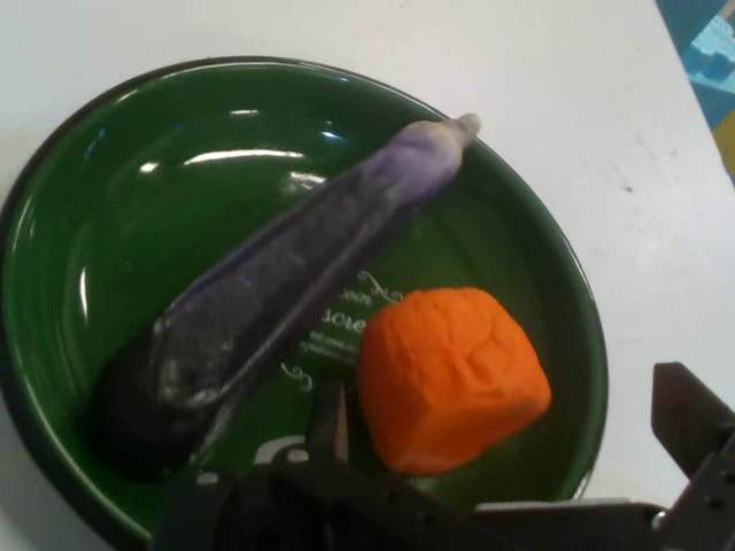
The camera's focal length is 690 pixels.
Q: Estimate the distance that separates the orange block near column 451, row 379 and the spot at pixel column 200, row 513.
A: 12.1 centimetres
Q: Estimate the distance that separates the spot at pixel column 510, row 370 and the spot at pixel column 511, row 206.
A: 11.0 centimetres
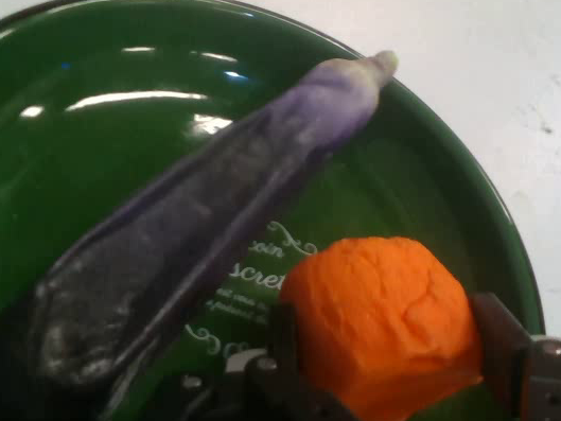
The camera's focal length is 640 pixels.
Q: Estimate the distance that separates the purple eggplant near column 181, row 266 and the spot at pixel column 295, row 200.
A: 8.3 centimetres
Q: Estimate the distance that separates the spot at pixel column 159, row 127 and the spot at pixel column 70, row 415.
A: 12.6 centimetres
